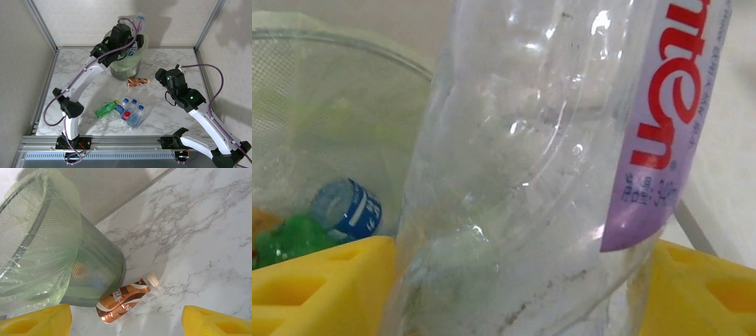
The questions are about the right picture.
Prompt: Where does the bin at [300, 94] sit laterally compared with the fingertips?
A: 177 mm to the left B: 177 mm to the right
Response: A

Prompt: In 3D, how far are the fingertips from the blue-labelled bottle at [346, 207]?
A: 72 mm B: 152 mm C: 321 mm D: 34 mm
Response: C

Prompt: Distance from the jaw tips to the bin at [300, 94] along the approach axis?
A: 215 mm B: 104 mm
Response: A

